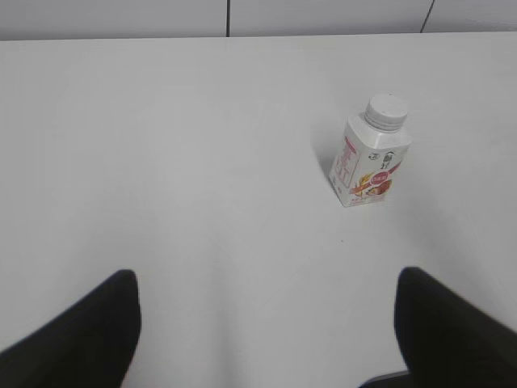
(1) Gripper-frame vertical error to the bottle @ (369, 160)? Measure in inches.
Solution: The gripper should go 1.4 inches down.
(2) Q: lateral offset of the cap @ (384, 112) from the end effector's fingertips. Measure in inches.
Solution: 4.0 inches right.
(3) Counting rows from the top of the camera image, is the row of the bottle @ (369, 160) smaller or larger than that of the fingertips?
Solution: The row number is smaller for the bottle @ (369, 160).
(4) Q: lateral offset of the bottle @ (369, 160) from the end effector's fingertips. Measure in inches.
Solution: 3.7 inches right.
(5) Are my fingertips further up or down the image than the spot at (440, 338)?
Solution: In the image, the fingertips appear further up.
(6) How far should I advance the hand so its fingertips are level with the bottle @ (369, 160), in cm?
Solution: 24.4 centimeters ahead.
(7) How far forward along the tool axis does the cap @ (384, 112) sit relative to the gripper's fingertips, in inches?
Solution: 9.4 inches or so.
